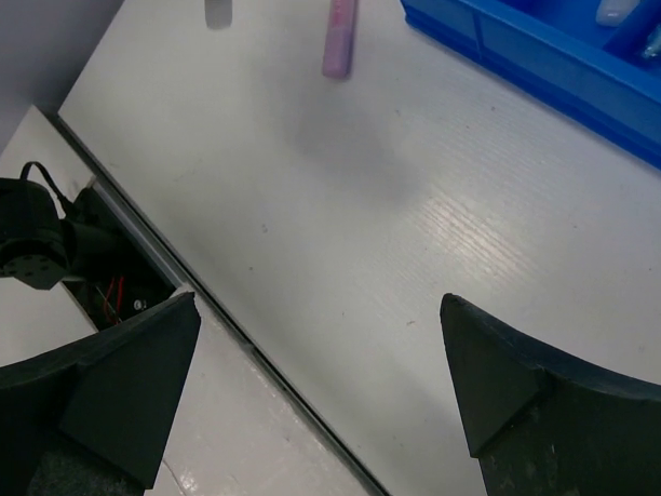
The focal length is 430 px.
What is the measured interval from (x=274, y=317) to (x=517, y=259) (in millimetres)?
210

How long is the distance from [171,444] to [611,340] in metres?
0.387

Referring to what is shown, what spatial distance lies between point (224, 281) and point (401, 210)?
187 mm

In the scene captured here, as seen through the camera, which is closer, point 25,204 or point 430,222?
point 430,222

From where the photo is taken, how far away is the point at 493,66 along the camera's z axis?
32.3 centimetres

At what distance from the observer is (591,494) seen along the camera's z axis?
65 millimetres

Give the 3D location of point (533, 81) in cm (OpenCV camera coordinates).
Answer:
(14.3, -11.7, 29.5)

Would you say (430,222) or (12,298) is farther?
(12,298)

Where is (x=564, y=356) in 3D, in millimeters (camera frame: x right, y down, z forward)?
(50, 23, 90)

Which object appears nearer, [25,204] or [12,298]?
[25,204]

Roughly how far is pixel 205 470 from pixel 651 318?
1.238 ft

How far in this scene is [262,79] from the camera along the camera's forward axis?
0.433m

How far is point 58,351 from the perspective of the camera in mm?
93

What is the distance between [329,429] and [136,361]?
276 millimetres

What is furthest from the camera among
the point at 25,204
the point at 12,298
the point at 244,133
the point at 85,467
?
the point at 12,298

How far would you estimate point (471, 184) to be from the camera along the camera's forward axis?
327 mm

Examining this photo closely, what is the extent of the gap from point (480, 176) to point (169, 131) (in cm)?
34.6

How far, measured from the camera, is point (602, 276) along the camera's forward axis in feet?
0.920

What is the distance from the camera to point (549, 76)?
0.898 ft

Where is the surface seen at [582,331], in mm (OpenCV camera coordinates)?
(169, 56, 280)

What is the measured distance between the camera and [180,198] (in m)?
0.458

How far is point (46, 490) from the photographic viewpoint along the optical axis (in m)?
0.075

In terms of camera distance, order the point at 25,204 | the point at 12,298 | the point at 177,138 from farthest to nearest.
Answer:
the point at 12,298, the point at 177,138, the point at 25,204
